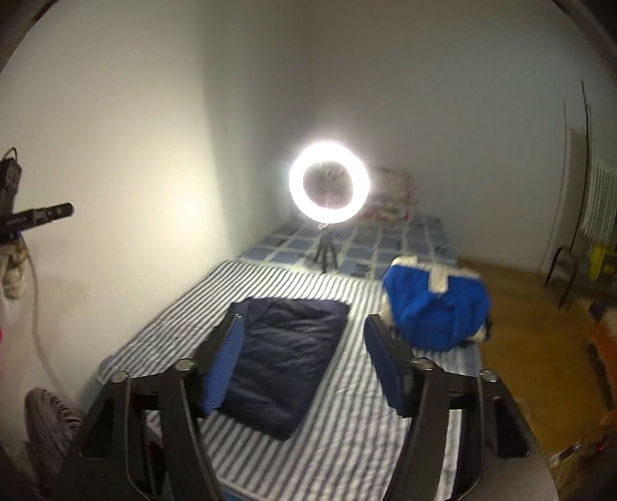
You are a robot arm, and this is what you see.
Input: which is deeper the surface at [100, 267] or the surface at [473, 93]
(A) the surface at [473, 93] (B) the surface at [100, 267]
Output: A
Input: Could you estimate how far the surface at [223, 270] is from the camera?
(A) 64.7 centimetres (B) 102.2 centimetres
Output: B
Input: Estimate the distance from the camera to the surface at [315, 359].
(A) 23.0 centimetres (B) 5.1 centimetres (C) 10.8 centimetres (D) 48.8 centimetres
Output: D
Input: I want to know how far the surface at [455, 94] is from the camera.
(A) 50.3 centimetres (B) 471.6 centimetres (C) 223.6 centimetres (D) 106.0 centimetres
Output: D
